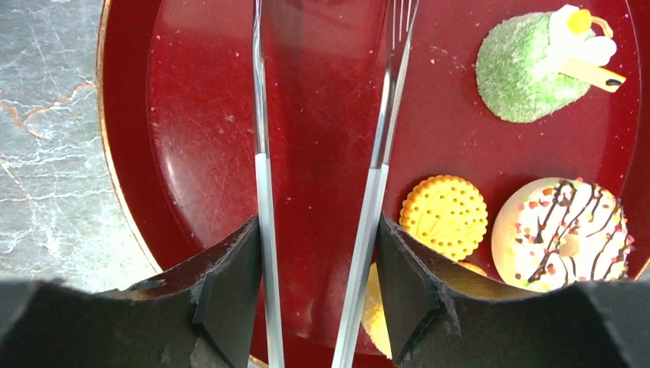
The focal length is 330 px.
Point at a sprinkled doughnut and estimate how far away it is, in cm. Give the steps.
Location: (563, 241)
Opposite edges: (491, 243), (625, 222)
Size in pixels = √((625 − 491)² + (243 − 222)²) = 136 px
Actual size ≈ 6.8 cm
Distance = focal length × actual size ÷ size in pixels = 330 × 6.8 ÷ 136 = 16.5 cm
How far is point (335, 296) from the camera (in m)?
0.184
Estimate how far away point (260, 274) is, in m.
0.134
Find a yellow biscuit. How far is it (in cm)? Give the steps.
Location: (443, 214)
Opposite edges: (412, 191), (483, 236)
Size in pixels = √((483 − 412)² + (236 − 191)²) = 84 px
Actual size ≈ 4.7 cm
Distance = focal length × actual size ÷ size in pixels = 330 × 4.7 ÷ 84 = 18.5 cm
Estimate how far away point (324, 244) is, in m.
0.181
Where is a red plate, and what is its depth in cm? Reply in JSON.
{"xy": [175, 72], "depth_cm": 16.1}
